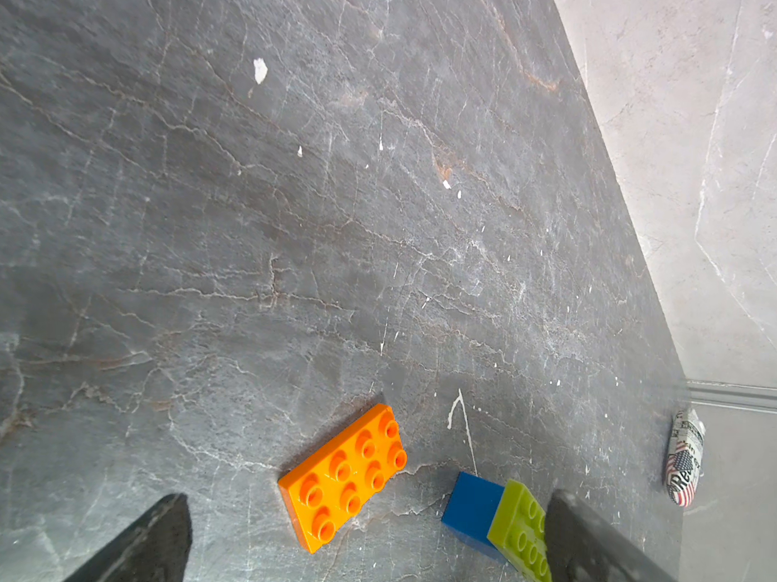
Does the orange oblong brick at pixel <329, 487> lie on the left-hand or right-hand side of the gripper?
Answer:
Left for the orange oblong brick at pixel <329, 487>.
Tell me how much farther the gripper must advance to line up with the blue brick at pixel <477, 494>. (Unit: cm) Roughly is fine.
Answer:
The blue brick at pixel <477, 494>: 9 cm.
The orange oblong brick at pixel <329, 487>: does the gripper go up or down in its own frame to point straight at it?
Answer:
Move the gripper down.
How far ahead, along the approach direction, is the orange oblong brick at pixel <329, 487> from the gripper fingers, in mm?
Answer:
About 51 mm along the axis.
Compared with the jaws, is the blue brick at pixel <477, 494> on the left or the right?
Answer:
Right, that's it.
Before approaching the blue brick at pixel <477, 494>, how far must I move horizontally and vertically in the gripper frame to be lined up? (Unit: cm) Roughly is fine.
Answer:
You'd move 7 cm to the right and 11 cm down.
